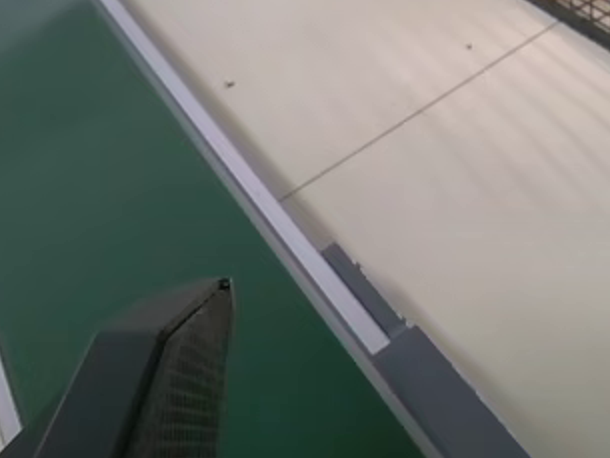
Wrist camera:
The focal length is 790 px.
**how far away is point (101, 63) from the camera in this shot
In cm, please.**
Around 31 cm.

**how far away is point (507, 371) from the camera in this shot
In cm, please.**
Around 25 cm.

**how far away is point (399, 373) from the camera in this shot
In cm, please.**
Around 18 cm.

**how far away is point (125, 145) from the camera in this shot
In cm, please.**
Around 27 cm.

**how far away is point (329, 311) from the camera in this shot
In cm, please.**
Around 20 cm.

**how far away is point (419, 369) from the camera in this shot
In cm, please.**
Around 18 cm.

